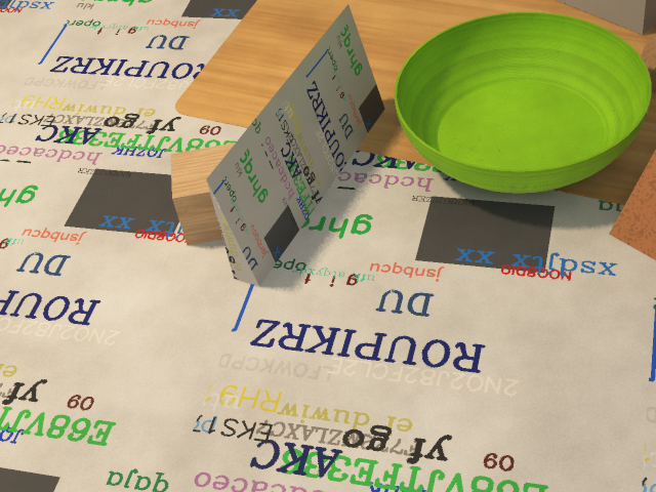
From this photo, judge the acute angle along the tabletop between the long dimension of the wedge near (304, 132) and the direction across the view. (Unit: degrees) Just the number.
62

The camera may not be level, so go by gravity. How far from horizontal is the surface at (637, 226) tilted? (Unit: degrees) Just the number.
45

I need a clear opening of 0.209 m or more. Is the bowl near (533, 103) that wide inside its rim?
No.

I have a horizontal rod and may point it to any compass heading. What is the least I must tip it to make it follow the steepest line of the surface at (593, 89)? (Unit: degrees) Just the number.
42

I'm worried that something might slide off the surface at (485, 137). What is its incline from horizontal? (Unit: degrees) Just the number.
0

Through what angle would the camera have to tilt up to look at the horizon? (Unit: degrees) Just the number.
46

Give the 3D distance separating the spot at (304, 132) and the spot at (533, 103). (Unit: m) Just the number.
0.132

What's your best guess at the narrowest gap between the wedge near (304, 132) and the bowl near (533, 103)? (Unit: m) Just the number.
0.022

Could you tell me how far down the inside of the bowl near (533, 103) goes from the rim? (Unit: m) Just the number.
0.032

